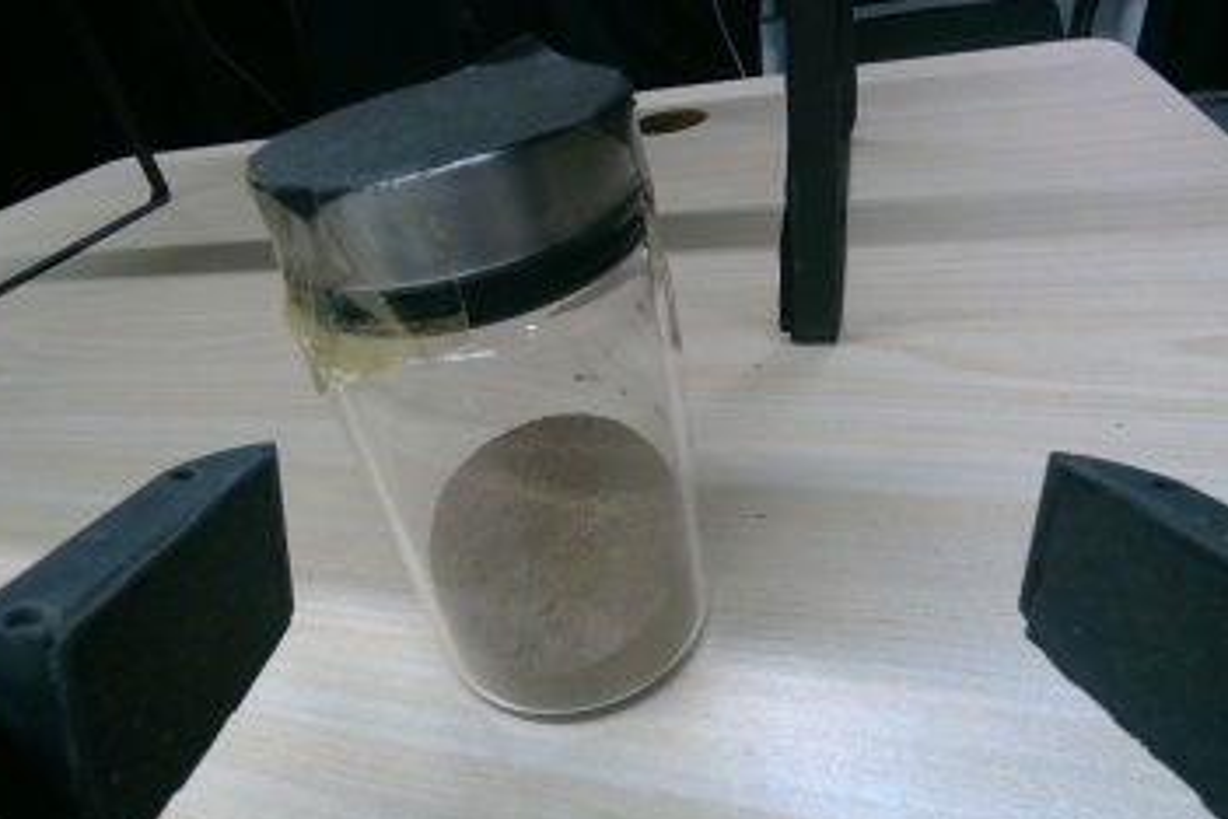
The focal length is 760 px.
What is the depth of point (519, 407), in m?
0.104
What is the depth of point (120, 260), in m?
0.443
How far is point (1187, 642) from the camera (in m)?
0.071
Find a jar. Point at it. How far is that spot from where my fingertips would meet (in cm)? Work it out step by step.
Where the fingertips would meet: pixel (642, 463), depth ≈ 11.2 cm
Jar: pixel (484, 320), depth ≈ 9.5 cm
Ahead = object depth - fingertip depth = 9.5 - 11.2 = -1.7 cm
Right of the fingertips ≈ -2.1 cm
Down from the fingertips ≈ -1.9 cm
Straight-line distance = √(ahead² + right² + down²) = √((-1.7)² + (-2.1)² + (-1.9)²) = 3.3 cm
